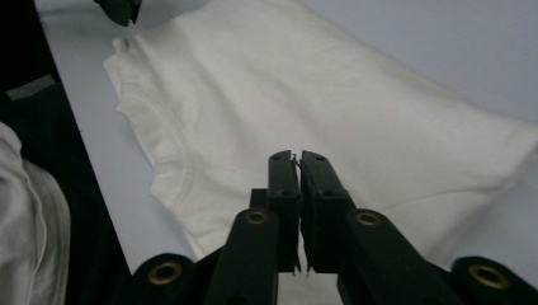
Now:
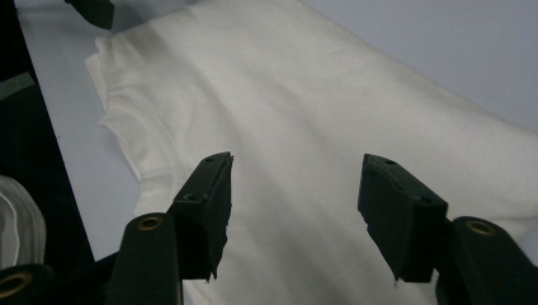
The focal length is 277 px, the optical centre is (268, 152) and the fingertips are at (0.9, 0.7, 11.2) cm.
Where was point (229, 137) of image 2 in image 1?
[232, 127]
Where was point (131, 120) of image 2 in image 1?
[147, 111]
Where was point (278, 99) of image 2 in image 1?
[276, 92]
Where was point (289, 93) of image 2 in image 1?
[286, 86]
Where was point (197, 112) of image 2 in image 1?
[204, 105]
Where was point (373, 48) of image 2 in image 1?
[363, 44]
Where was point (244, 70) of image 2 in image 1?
[246, 66]
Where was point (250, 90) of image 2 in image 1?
[251, 85]
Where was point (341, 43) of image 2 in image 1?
[334, 40]
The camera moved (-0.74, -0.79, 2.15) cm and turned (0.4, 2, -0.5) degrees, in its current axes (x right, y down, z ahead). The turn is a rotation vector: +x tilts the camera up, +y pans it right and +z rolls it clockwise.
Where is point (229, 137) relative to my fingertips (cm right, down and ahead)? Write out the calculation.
Same point in image 1: (232, 127)
Lens distortion: small
Without the rotation = (232, 127) rotated by (-0.4, -2, 0.5) degrees = (222, 128)
Disparity in y = 128 − 137 = -9 px, too small to triangulate
Estimated depth ≈ 17.3 cm
Right of the camera = (x − centre x) × depth ÷ focal length = (229 − 268) × 17.3 ÷ 277 = -2.4 cm
Down from the camera = (y − centre y) × depth ÷ focal length = (137 − 152) × 17.3 ÷ 277 = -0.9 cm
Offset = (right, down, depth) − fingertips = (-2.4, -0.9, 17.3) − (0.9, 0.7, 11.2) = (-3.3, -1.6, 6.1) cm
Between the fingers? no
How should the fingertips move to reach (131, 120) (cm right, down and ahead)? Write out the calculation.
Same point in image 1: (147, 111)
Lens distortion: small
Without the rotation = (147, 111) rotated by (-0.4, -2, 0.5) degrees = (136, 111)
Disparity in y = 111 − 120 = -9 px, too small to triangulate
Estimated depth ≈ 19.1 cm
Right of the camera = (x − centre x) × depth ÷ focal length = (131 − 268) × 19.1 ÷ 277 = -9.4 cm
Down from the camera = (y − centre y) × depth ÷ focal length = (120 − 152) × 19.1 ÷ 277 = -2.2 cm
Offset = (right, down, depth) − fingertips = (-9.4, -2.2, 19.1) − (0.9, 0.7, 11.2) = (-10.3, -2.9, 7.9) cm
Between the fingers? no
